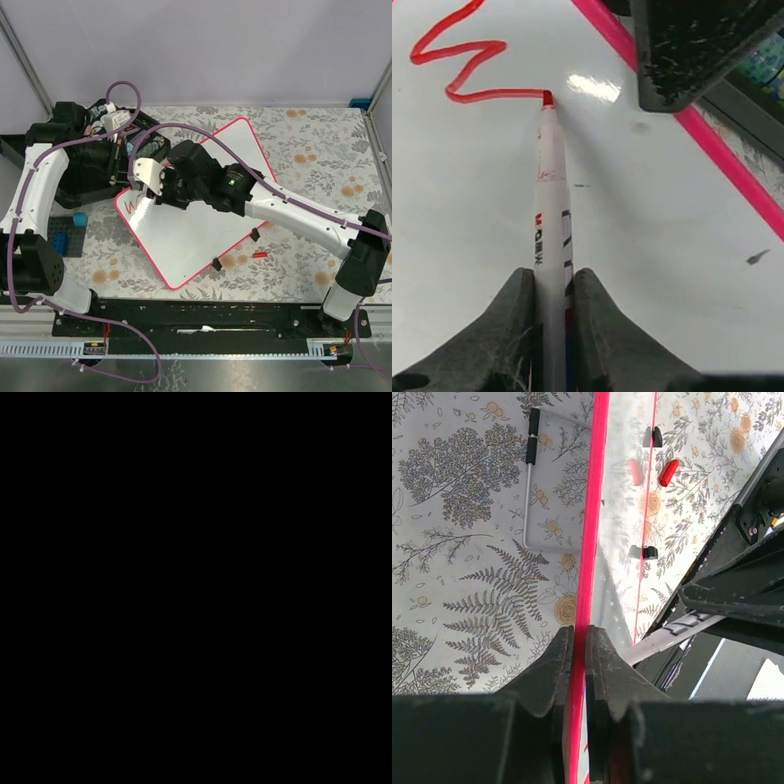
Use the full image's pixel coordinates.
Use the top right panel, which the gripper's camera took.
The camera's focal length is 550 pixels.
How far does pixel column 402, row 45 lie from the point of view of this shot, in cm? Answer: About 16.6 centimetres.
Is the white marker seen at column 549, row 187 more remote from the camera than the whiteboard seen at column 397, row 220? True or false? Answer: False.
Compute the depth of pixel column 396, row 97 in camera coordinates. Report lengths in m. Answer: About 0.175 metres.
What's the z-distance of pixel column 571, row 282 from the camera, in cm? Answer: About 13.3 centimetres.
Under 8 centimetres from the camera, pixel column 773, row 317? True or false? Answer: False.
